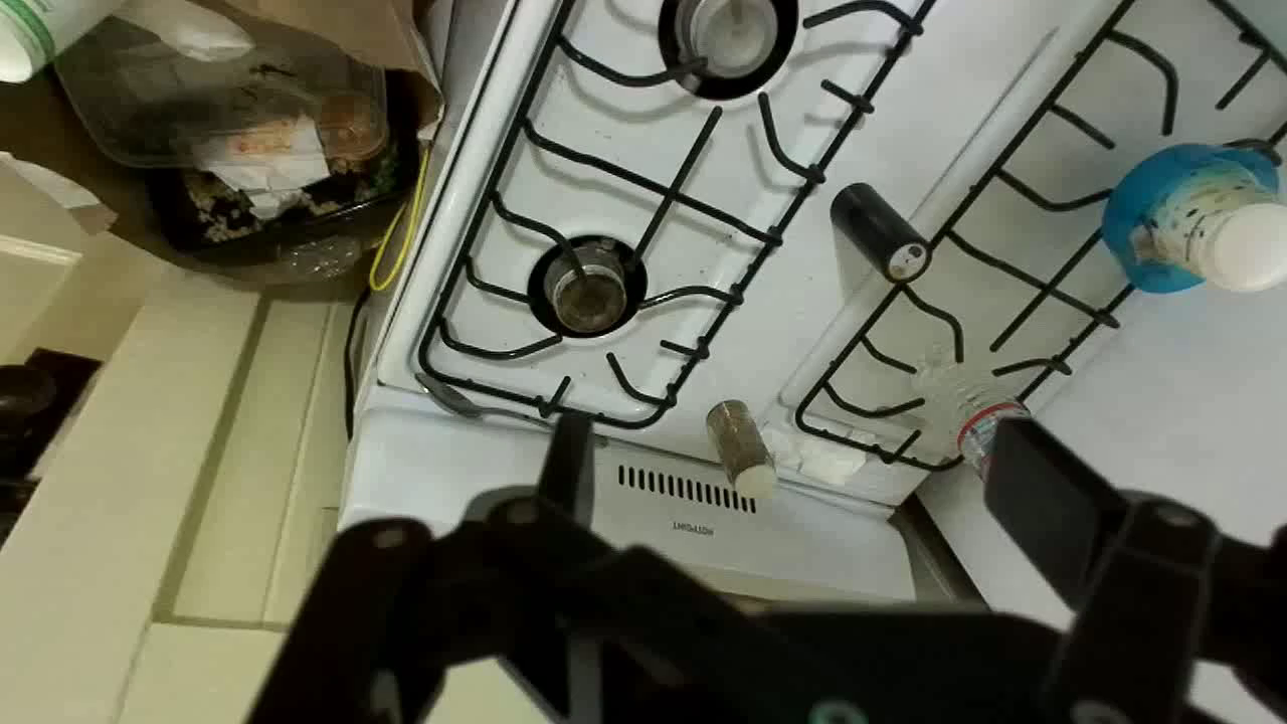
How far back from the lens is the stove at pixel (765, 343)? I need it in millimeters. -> 659 mm.
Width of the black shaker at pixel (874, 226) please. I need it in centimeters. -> 4.0 cm.
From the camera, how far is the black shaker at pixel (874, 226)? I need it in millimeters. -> 552 mm.
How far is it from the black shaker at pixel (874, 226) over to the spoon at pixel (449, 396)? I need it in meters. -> 0.362 m.
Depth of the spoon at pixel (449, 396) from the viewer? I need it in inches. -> 24.0 in.
